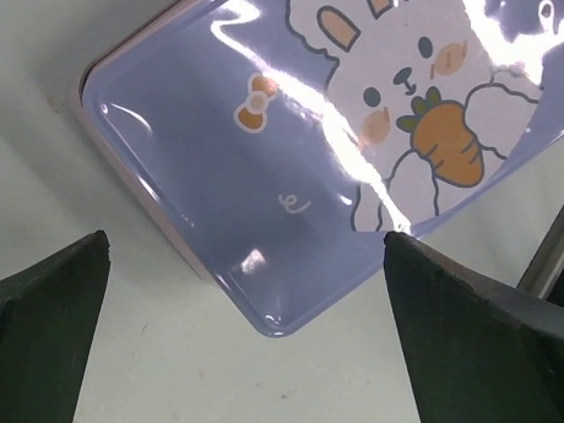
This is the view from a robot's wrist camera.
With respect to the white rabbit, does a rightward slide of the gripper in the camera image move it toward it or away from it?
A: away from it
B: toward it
B: toward it
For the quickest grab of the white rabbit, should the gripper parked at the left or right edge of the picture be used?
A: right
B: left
A: right
